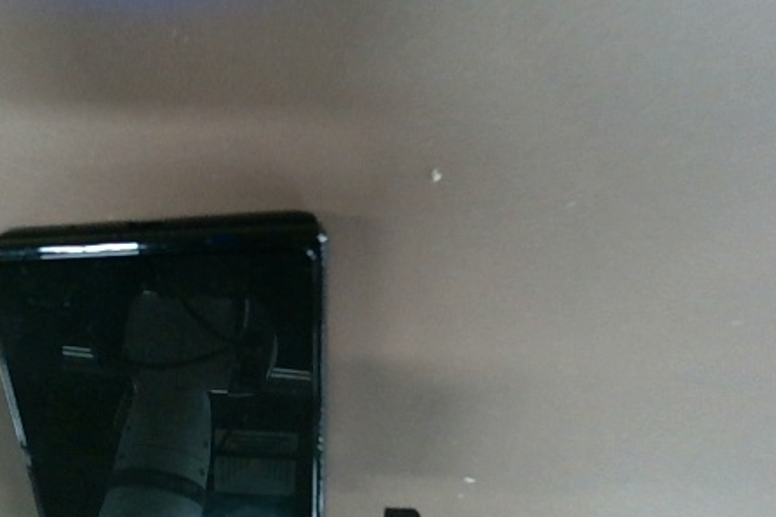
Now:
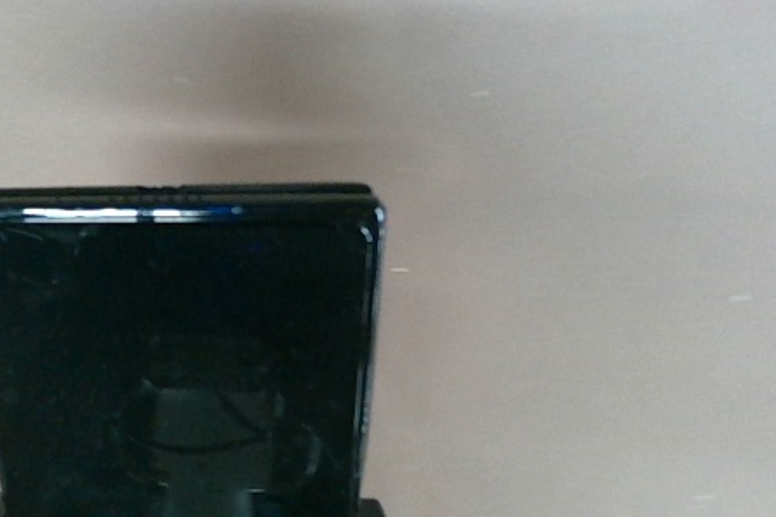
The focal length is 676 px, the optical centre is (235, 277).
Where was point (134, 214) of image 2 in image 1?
moved
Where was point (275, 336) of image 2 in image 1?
moved
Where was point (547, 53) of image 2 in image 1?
out of view
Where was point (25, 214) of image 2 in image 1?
moved
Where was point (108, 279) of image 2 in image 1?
moved
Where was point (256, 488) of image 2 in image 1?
moved
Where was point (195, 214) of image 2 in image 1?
moved
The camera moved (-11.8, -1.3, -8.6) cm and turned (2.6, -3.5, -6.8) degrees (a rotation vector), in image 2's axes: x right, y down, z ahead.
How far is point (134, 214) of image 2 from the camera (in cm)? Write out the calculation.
Same point in image 1: it moved, so can't triangulate
Estimated depth ≈ 10.9 cm
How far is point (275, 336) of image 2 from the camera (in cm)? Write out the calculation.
Same point in image 1: it moved, so can't triangulate
Estimated depth ≈ 11.7 cm
